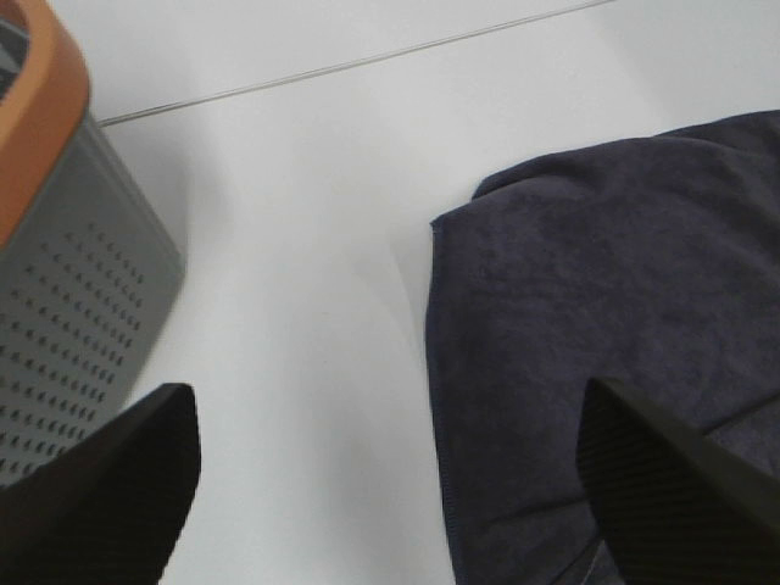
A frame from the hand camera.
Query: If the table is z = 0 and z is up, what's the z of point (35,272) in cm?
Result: 13.9 cm
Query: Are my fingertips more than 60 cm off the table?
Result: no
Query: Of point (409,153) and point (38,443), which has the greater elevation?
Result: point (38,443)
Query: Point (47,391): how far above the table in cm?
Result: 8.5 cm
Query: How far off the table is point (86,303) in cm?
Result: 9.3 cm
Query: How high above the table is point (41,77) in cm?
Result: 19.2 cm
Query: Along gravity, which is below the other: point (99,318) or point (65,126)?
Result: point (99,318)
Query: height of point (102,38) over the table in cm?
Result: 0.0 cm
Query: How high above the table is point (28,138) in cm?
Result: 18.5 cm
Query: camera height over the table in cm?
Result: 35.7 cm
